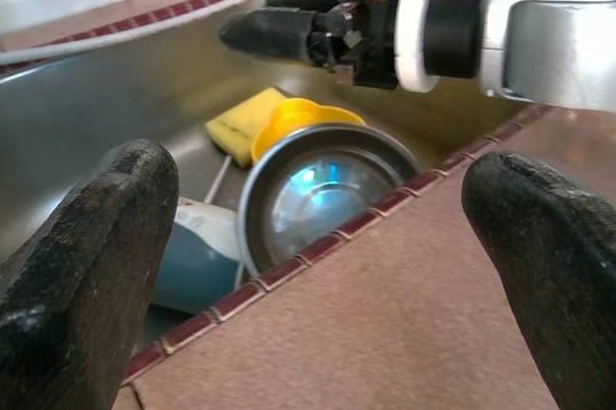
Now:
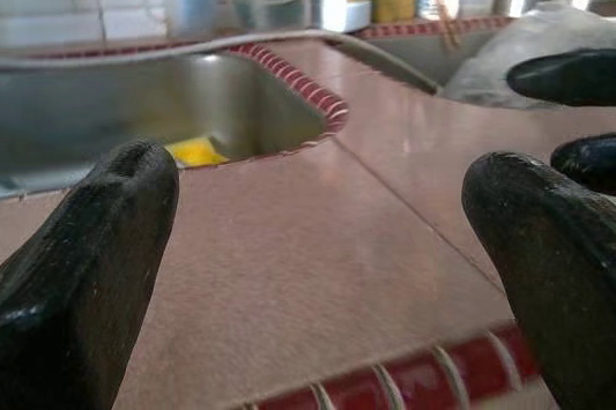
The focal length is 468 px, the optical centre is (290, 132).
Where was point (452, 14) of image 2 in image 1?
out of view
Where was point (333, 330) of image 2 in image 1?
out of view
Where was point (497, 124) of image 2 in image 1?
out of view
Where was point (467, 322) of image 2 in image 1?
out of view
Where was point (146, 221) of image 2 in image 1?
on the gripper
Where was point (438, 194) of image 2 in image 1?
out of view
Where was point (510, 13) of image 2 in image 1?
out of view
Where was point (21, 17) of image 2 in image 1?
out of view
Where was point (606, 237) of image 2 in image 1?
on the gripper
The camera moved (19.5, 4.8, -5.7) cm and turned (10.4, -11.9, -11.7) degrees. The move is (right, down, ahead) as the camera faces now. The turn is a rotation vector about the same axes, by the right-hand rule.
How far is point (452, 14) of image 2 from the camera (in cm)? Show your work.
Same point in image 1: out of view, so can't triangulate
Estimated depth ≈ 68.4 cm
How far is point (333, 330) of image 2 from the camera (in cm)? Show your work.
Same point in image 1: out of view, so can't triangulate
Estimated depth ≈ 14.8 cm
